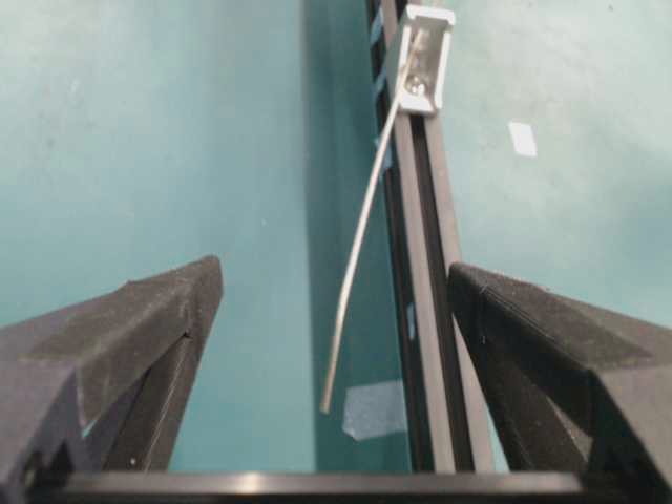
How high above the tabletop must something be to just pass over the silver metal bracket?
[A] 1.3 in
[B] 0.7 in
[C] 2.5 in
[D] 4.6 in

[C] 2.5 in

